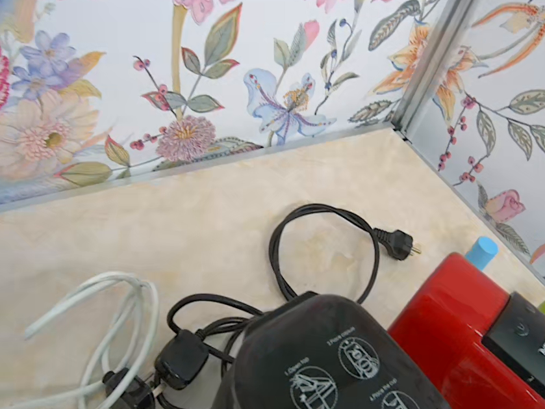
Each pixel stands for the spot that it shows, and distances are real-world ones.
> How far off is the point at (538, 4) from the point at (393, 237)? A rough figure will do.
Roughly 40 cm.
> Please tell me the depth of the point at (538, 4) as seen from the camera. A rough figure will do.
Roughly 65 cm.
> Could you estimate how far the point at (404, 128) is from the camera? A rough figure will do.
Roughly 89 cm.
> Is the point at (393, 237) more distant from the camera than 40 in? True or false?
False.
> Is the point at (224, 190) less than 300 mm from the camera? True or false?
False.
